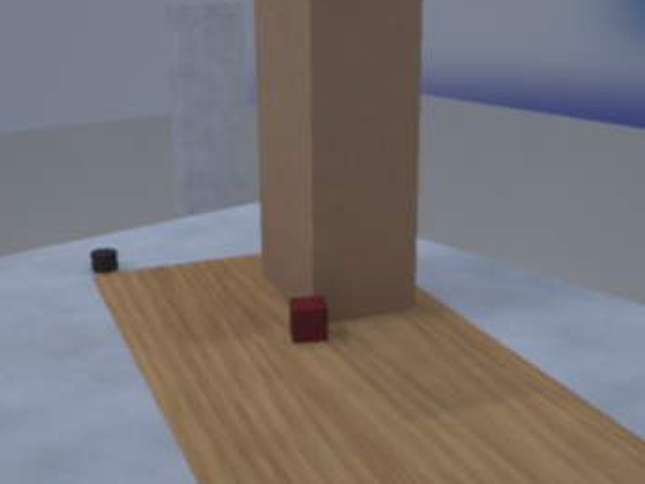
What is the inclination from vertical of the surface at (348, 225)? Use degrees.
0°.

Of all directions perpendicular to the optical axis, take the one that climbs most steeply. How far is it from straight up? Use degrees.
17°.

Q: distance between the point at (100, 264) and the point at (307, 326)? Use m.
0.206 m.

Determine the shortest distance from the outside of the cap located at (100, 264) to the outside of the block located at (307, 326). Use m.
0.179 m.

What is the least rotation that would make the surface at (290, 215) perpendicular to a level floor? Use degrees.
0°.

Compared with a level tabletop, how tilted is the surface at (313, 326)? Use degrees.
90°.

